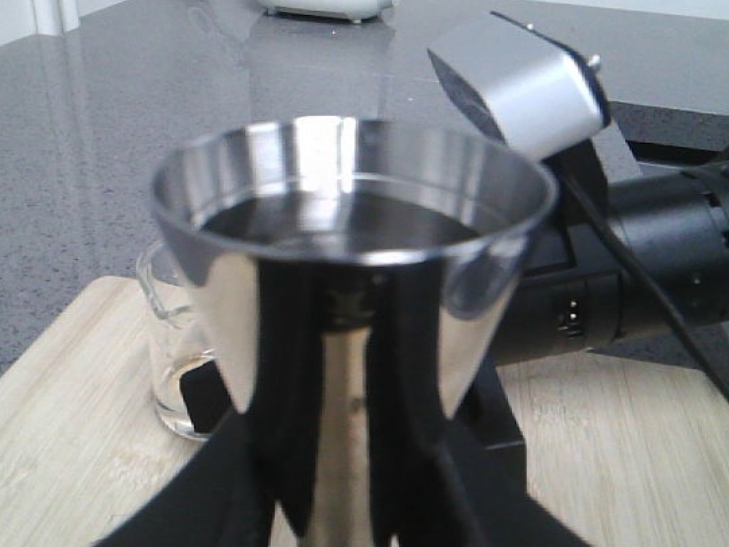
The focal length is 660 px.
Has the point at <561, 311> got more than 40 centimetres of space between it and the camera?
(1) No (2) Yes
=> (1) No
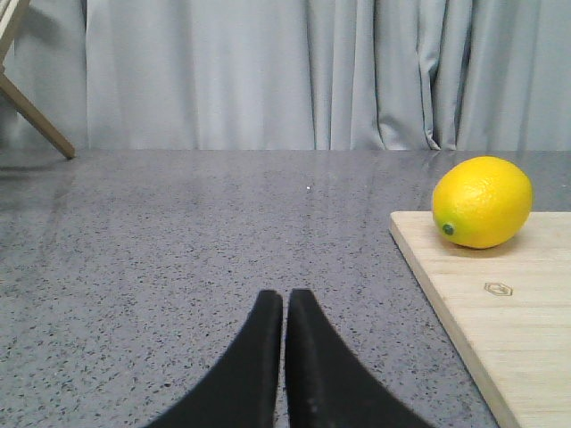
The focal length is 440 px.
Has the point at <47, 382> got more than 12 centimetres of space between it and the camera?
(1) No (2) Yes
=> (2) Yes
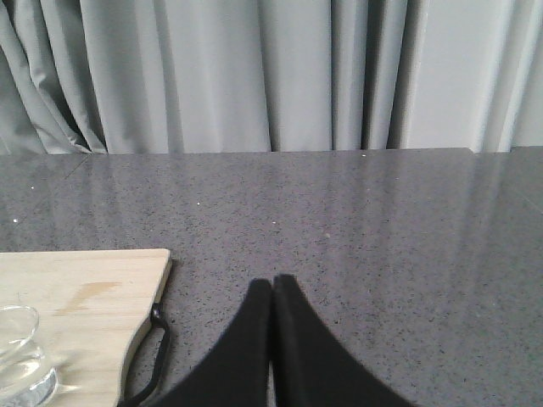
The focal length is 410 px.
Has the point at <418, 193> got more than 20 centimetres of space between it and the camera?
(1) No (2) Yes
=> (2) Yes
